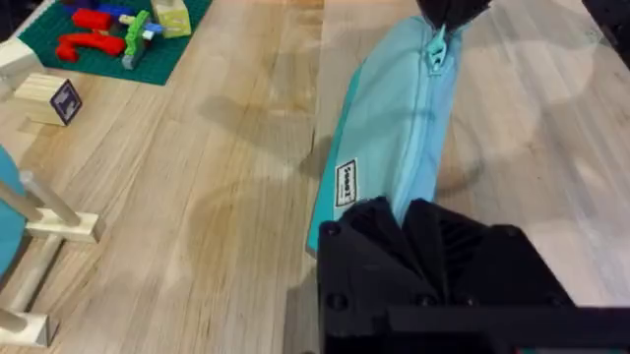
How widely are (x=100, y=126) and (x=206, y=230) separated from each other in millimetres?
142

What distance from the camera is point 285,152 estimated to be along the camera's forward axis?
313 mm

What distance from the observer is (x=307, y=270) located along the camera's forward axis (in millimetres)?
254

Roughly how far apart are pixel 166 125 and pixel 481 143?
0.959 feet

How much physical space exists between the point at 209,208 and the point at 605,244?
319 millimetres

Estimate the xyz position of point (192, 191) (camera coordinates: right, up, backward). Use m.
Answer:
(-0.094, -0.008, -0.282)

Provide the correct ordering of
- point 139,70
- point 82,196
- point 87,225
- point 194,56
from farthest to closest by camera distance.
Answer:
1. point 194,56
2. point 139,70
3. point 82,196
4. point 87,225

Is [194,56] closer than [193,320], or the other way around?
[193,320]

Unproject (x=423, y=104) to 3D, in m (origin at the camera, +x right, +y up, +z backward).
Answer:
(0.071, 0.048, -0.228)

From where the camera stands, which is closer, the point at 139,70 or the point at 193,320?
the point at 193,320

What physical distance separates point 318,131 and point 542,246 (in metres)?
0.208

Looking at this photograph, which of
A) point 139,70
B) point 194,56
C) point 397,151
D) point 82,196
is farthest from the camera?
point 194,56

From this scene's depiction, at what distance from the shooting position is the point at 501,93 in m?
0.388

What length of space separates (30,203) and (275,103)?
0.206 metres

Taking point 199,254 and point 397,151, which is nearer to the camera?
point 397,151

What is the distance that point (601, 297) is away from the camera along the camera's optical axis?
26.3 centimetres

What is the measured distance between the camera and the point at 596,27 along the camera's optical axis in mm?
491

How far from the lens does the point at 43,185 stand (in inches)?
8.17

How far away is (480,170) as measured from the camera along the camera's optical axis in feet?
1.058

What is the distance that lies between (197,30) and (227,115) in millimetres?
137

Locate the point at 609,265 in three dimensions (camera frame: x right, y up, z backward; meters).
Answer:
(0.232, -0.066, -0.279)

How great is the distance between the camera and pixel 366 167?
23.5 centimetres

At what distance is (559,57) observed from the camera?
0.439 m
